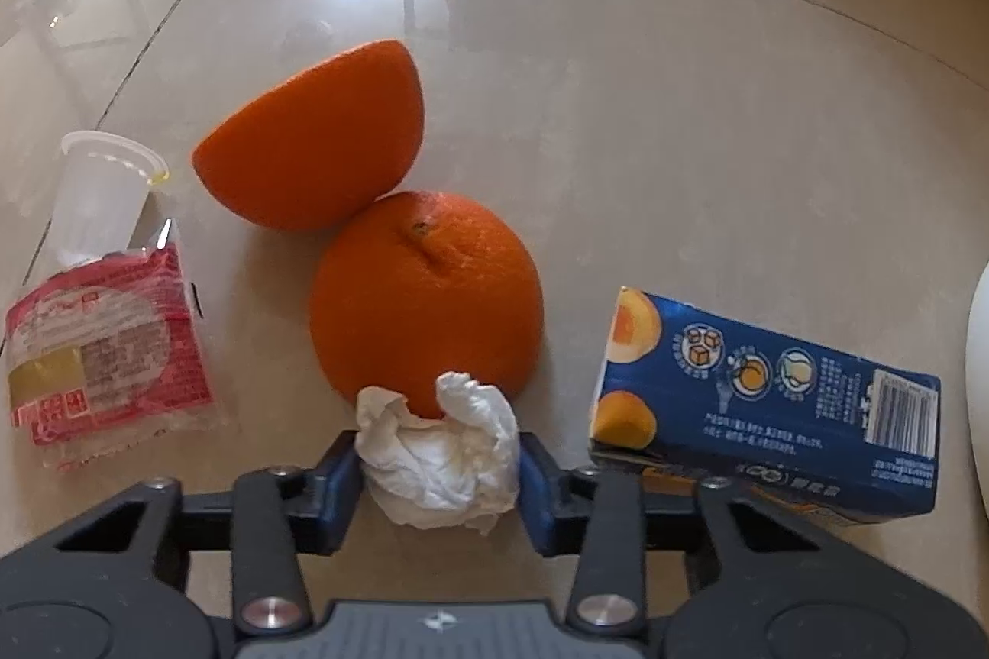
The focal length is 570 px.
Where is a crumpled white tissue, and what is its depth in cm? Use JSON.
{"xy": [439, 463], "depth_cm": 13.2}
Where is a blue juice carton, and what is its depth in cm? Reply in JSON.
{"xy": [767, 406], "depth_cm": 12.0}
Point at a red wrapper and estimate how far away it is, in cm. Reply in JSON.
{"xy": [101, 356], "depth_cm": 15.1}
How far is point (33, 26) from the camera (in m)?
0.27
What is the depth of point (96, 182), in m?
0.17
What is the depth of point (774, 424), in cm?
11.8
